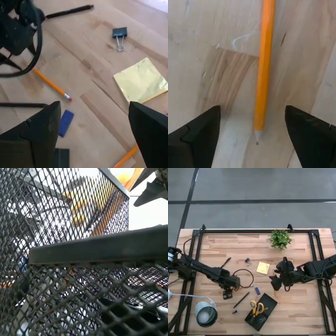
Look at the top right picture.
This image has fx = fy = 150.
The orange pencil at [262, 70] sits 3.1 centimeters from the gripper's fingertips.
